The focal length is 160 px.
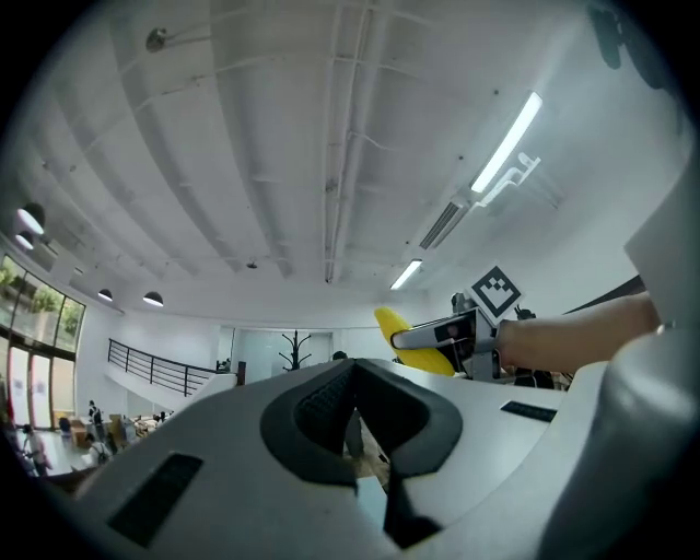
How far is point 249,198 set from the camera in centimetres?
202.5

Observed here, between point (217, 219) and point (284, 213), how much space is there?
4.399 feet

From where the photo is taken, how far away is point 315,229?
2867 mm

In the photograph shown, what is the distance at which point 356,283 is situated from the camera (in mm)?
4550

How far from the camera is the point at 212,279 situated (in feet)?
12.832

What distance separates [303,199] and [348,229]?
0.916m

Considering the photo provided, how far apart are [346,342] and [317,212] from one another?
3.094 m

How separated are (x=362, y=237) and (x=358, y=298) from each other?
1.875 meters

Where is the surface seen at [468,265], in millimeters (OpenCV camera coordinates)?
(2603, -328, 3230)

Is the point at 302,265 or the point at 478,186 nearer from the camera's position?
the point at 478,186

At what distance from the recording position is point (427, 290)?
15.562 ft

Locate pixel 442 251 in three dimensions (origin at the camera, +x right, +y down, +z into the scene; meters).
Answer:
(1.898, -0.607, 3.182)

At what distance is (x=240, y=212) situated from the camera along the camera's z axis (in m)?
2.373

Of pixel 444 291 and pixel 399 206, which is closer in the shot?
pixel 399 206

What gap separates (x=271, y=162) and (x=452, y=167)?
2.292 m

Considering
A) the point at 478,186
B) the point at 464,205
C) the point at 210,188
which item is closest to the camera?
the point at 478,186

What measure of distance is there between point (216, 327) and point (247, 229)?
117.88 inches

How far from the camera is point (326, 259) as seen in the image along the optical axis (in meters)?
3.284

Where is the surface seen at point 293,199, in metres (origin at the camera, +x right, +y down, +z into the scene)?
(-0.869, -1.209, 2.266)

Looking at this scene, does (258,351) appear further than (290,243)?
Yes

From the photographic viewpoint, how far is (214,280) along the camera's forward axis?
12.837 ft

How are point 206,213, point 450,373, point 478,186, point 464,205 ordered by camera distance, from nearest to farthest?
point 450,373 < point 478,186 < point 464,205 < point 206,213

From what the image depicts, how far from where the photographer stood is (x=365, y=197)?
2234 millimetres
